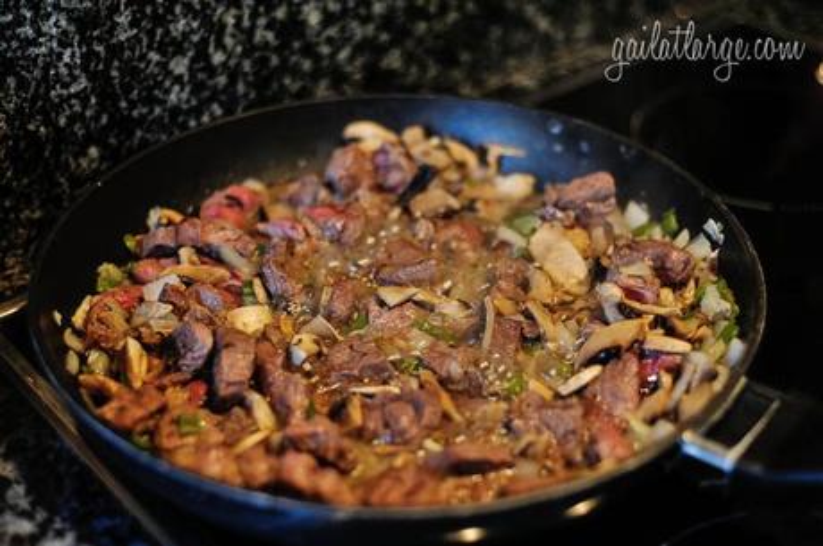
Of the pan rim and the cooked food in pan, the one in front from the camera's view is the pan rim.
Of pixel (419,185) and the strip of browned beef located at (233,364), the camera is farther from pixel (419,185).
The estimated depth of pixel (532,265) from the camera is 0.63 m.
